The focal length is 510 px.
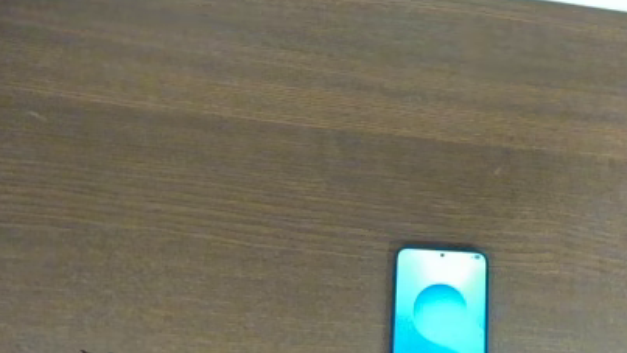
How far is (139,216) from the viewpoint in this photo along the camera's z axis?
0.408 m

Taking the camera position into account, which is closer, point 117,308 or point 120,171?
point 117,308

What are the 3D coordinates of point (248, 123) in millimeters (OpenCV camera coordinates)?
(-53, -43, 429)

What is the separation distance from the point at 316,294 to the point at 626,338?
260mm

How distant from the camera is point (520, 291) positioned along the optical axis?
0.396 metres

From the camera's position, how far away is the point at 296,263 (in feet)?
1.312

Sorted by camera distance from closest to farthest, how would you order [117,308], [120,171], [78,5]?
1. [117,308]
2. [120,171]
3. [78,5]

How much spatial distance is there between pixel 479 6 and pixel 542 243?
222mm

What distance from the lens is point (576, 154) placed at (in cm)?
42.7

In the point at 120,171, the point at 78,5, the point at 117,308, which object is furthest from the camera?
the point at 78,5

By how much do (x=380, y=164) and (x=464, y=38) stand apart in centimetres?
14.3

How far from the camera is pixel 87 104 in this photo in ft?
1.413

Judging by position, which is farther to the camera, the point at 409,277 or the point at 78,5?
the point at 78,5

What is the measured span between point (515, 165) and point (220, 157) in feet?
0.819

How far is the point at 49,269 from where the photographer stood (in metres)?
0.397

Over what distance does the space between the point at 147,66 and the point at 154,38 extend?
0.085 feet

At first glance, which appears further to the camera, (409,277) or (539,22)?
(539,22)

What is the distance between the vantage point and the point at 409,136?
0.429 m

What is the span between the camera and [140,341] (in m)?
0.384

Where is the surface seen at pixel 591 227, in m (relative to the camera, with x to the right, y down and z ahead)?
(0.239, 0.044, 0.410)

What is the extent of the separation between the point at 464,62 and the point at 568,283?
211 mm

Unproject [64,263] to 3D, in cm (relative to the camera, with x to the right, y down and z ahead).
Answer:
(-18.8, 6.7, 39.8)

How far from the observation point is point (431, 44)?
17.74 inches
